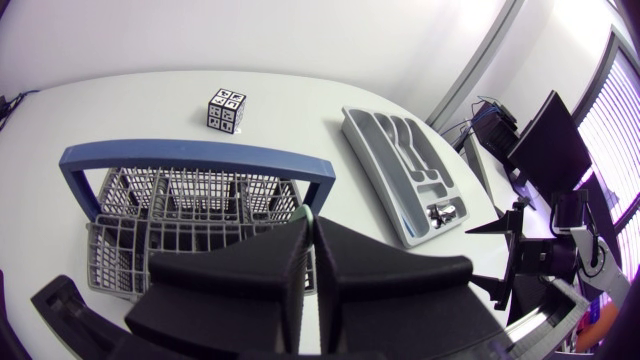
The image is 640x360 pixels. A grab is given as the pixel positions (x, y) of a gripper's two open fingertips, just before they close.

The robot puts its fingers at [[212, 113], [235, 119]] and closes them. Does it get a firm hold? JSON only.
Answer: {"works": false, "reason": "too_narrow"}

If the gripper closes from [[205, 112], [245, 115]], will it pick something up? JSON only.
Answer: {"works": true}

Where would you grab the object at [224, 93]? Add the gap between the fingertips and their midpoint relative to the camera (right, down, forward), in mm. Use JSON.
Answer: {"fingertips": [[206, 109], [246, 114]], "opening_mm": 85, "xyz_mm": [-170, -104, 429]}

